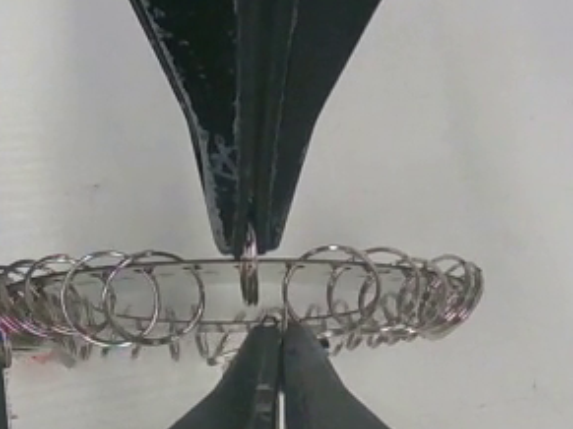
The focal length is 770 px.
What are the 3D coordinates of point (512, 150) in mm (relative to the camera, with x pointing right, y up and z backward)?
(108, 30, -369)

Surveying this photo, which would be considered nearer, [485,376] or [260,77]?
[260,77]

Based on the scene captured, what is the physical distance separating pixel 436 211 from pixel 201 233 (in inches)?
4.24

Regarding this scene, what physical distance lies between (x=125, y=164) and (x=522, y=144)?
0.187m

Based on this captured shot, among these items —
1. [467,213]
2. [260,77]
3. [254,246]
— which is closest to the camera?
[260,77]

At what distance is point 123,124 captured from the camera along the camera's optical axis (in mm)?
333

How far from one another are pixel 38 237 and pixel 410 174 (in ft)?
0.543

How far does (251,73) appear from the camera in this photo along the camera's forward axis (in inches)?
4.99

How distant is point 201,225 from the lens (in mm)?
328

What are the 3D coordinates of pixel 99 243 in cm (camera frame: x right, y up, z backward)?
(-7.7, -1.2, -31.7)

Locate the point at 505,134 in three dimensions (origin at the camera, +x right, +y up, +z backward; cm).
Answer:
(10.5, 3.8, -37.0)

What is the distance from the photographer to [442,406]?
329 millimetres

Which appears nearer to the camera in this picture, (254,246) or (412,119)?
(254,246)

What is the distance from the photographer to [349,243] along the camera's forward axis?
34.0 centimetres

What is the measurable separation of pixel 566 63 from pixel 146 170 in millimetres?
216

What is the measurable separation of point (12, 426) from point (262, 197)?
194 mm

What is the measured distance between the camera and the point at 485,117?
0.370 meters

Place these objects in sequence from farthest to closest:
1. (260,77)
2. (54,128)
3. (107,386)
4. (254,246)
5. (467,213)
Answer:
(467,213), (54,128), (107,386), (254,246), (260,77)

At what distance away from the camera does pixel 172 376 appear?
309 mm

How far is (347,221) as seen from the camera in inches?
13.47

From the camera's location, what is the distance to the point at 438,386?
331 mm

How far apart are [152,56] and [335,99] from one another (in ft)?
0.277

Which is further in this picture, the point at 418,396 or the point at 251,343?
the point at 418,396
